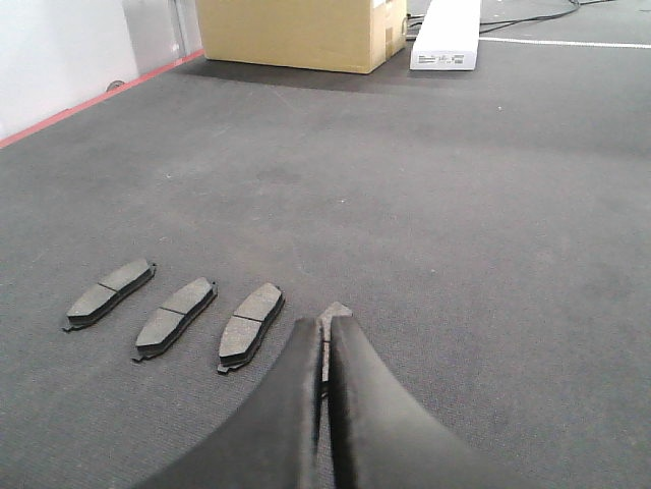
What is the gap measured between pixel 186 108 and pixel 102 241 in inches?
18.36

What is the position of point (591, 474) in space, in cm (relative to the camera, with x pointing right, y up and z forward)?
(18.7, -17.2, 35.3)

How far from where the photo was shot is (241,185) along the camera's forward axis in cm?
73.2

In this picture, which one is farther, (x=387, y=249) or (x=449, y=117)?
(x=449, y=117)

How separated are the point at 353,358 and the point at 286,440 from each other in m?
0.030

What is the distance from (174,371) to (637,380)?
1.293ft

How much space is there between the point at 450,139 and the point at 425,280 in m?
0.370

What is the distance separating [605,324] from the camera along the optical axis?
46.8 cm

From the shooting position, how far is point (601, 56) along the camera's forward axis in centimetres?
114.2

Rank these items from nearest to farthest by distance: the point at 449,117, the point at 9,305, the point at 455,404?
the point at 455,404 → the point at 9,305 → the point at 449,117

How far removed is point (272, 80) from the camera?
1137 millimetres

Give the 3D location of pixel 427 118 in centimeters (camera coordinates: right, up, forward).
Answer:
(18.5, 19.6, 90.3)

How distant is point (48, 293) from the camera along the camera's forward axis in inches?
21.87

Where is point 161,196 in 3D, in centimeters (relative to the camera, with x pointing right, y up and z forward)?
(-23.3, 4.6, 72.0)

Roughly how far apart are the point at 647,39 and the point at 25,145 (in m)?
1.410

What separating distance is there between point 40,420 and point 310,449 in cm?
43.7

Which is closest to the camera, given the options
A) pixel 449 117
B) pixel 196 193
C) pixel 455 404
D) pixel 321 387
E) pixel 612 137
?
pixel 321 387

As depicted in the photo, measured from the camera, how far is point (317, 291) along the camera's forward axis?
1.740 ft

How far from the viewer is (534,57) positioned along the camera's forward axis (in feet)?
3.829

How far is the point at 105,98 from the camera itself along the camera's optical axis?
1.115m

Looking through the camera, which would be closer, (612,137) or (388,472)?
(388,472)

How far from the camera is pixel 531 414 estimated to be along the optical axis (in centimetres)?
39.6

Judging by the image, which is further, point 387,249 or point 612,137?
point 612,137
